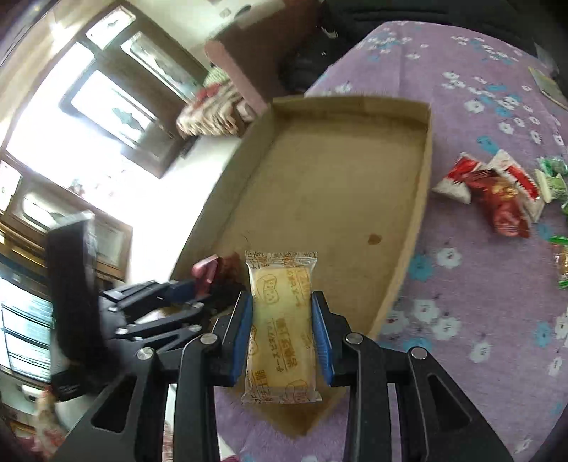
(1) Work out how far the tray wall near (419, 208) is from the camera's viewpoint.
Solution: Looking through the camera, the tray wall near (419, 208) is about 12.8 centimetres away.
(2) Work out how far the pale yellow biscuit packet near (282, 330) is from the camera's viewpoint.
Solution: Looking through the camera, the pale yellow biscuit packet near (282, 330) is about 10.5 centimetres away.
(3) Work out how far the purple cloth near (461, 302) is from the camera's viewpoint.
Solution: Looking through the camera, the purple cloth near (461, 302) is about 11.6 centimetres away.
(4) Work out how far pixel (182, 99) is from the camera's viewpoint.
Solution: Looking through the camera, pixel (182, 99) is about 219.1 centimetres away.
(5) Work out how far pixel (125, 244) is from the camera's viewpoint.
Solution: Looking through the camera, pixel (125, 244) is about 219.0 centimetres away.
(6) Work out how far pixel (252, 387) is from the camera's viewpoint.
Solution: Looking through the camera, pixel (252, 387) is about 9.0 centimetres away.
